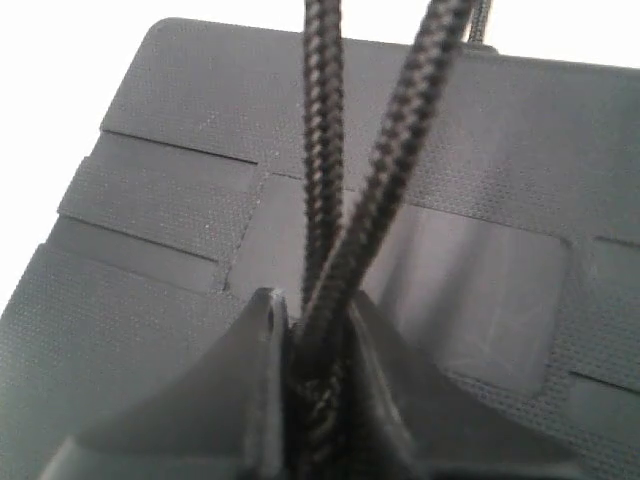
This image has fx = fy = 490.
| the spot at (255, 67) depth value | 19 cm. |
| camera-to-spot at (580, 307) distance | 13 cm. |
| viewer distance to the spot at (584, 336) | 13 cm. |
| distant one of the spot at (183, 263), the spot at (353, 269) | The spot at (183, 263). |
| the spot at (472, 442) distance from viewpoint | 6 cm. |
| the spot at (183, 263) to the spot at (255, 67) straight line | 8 cm. |
